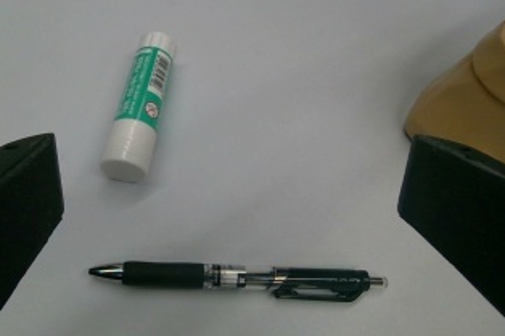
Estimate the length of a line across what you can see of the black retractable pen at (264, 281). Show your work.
True size ≈ 13.8 cm
Endpoints: (93, 275), (370, 286)
Size in the image = √((370 - 93)² + (286 - 275)²) = 277 px
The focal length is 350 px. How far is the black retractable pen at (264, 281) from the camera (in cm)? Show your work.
Distance = focal length · true size / size in the image = 350 · 13.8 / 277 = 17.4 cm
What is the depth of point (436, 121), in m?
0.217
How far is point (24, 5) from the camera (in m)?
0.251
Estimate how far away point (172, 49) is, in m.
0.226
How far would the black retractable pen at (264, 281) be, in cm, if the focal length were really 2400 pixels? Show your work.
Distance = focal length · true size / size in the image = 2400 · 13.8 / 277 = 119.6 cm
